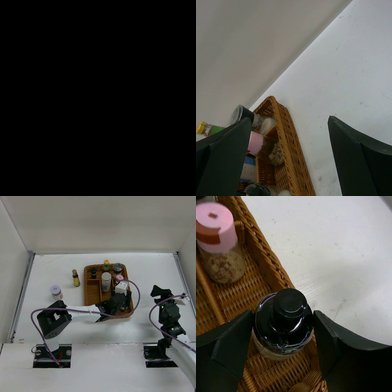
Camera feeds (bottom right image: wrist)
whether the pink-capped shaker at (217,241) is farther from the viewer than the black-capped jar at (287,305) Yes.
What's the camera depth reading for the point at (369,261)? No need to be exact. About 36 cm.
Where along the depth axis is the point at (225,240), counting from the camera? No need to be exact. About 18 cm.
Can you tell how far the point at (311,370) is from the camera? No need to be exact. About 23 cm.
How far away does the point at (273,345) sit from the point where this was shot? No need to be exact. About 12 cm.
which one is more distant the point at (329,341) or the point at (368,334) The point at (368,334).
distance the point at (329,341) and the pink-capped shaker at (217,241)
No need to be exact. About 16 cm.
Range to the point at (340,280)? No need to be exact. About 33 cm.
